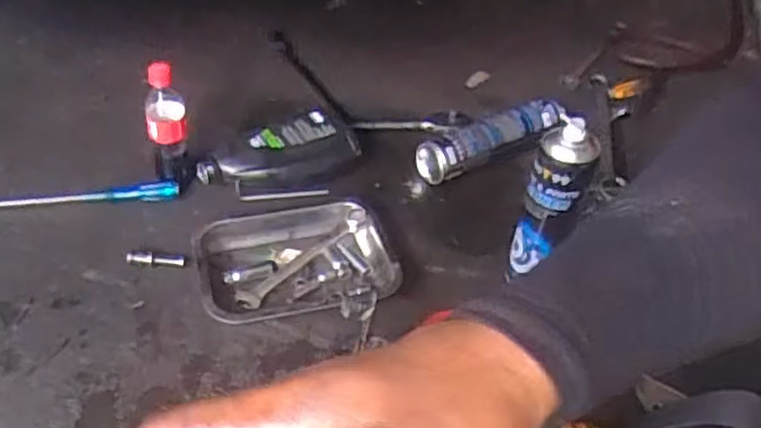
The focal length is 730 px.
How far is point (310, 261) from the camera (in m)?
0.948
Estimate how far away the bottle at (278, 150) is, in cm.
109.7
